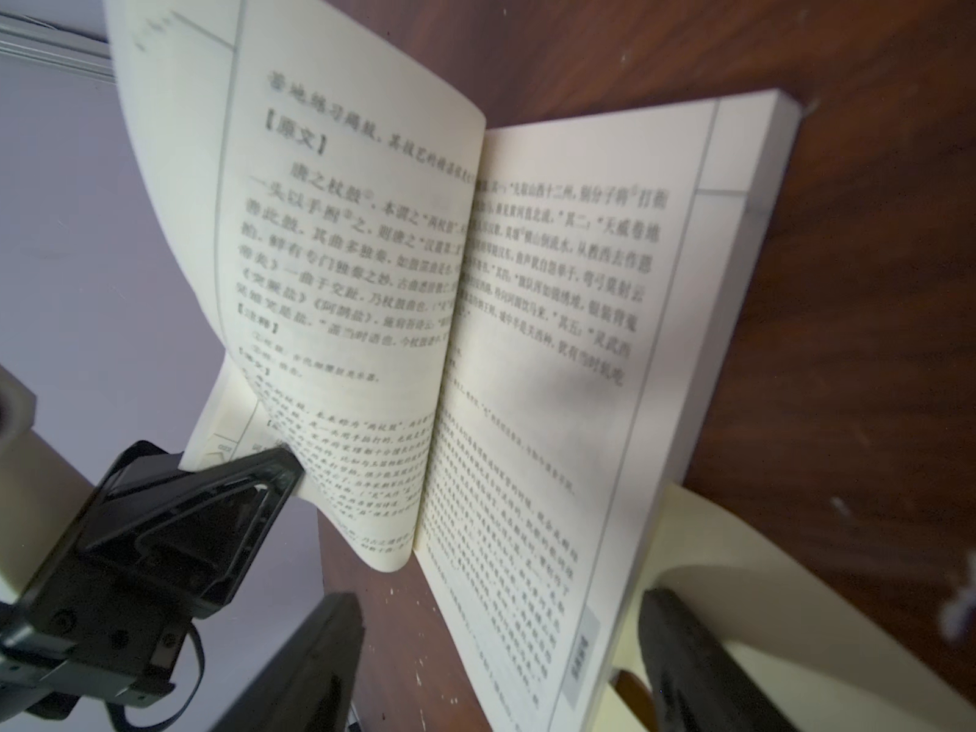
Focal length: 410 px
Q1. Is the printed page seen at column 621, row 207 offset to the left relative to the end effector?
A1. no

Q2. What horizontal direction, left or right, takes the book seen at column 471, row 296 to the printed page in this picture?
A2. right

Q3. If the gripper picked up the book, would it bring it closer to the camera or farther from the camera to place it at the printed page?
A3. closer

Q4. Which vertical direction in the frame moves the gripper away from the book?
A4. down

